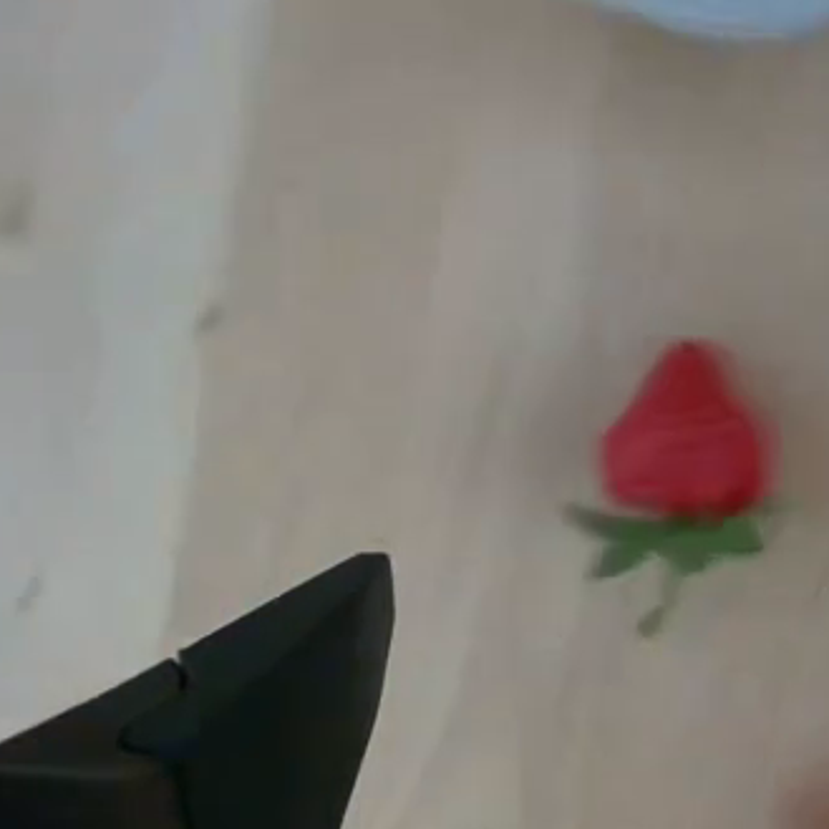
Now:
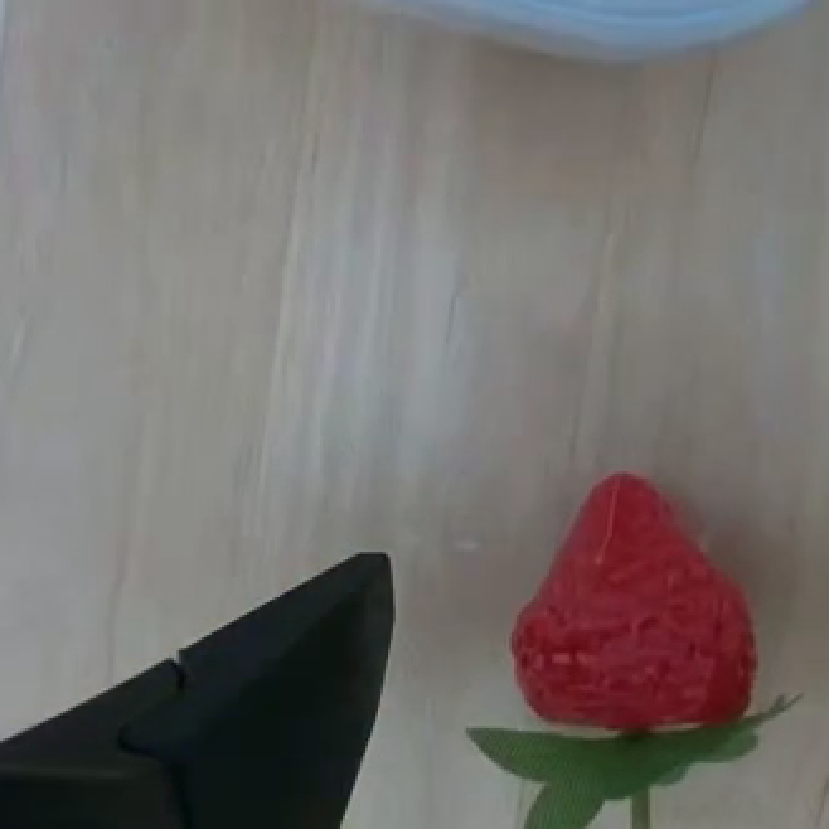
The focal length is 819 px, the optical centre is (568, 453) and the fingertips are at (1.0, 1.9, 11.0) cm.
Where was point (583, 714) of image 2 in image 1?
[640, 498]
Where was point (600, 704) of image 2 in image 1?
[652, 493]
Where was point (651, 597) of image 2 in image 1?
[695, 427]
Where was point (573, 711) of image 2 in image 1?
[633, 496]
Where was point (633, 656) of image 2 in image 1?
[678, 464]
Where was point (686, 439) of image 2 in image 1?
[737, 323]
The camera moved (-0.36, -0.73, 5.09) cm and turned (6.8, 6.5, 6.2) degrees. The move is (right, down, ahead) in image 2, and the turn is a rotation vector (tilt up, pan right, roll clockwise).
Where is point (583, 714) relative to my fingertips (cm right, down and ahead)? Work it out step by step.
Match in image 1: (640, 498)
Lens distortion: small
Without the rotation = (640, 498) rotated by (-6.8, -6.5, -6.2) degrees = (557, 593)
Shift in y = 593 - 714 = -121 px
Pixels from centre = 593 - 453 = 140 px
Depth = (focal length * move down - pixels from centre * move ahead) / shift = (819 * (-0.73) - 140 * 5.09) / (-121) = (-597.87 - 712.6) / (-121) = -1310.47 / (-121) = 10.8 cm
Right of the camera = (x - centre x) * depth / focal length = (583 - 568) * 10.8 / 819 = 0.2 cm
Down from the camera = (y - centre y) * depth / focal length = (714 - 453) * 10.8 / 819 = 3.4 cm
From the fingertips = (right, down, depth) - fingertips = (0.2, 3.4, 10.8) - (1.0, 1.9, 11.0) = (-0.8, 1.5, -0.2) cm
Between the fingers? maybe
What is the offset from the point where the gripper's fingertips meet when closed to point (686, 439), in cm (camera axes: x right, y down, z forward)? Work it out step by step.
Match in image 1: (737, 323)
Lens distortion: small
Without the rotation = (737, 323) rotated by (-6.8, -6.5, -6.2) degrees = (631, 410)
Shift in x = 631 - 686 = -55 px
Pixels from centre = 631 - 568 = 63 px
Depth = (focal length * move right - pixels from centre * move ahead) / shift = (819 * (-0.36) - 63 * 5.09) / (-55) = (-294.84 - 320.67) / (-55) = -615.51 / (-55) = 11.2 cm
Right of the camera = (x - centre x) * depth / focal length = (686 - 568) * 11.2 / 819 = 1.6 cm
Down from the camera = (y - centre y) * depth / focal length = (439 - 453) * 11.2 / 819 = -0.2 cm
From the fingertips = (right, down, depth) - fingertips = (1.6, -0.2, 11.2) - (1.0, 1.9, 11.0) = (0.6, -2.1, 0.2) cm
Between the fingers? no
